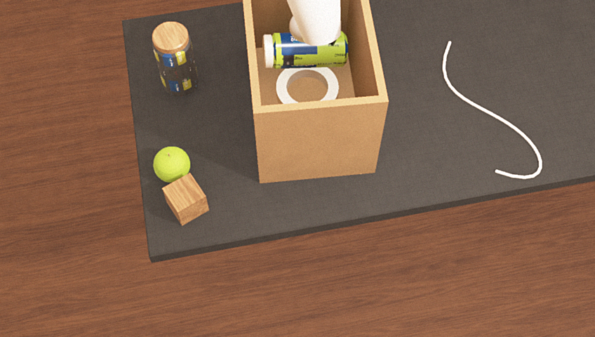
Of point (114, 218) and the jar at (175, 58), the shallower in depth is the jar at (175, 58).
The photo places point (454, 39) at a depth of 145 cm.
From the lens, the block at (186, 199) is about 122 cm away.
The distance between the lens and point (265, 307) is 212 cm.
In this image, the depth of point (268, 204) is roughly 128 cm.
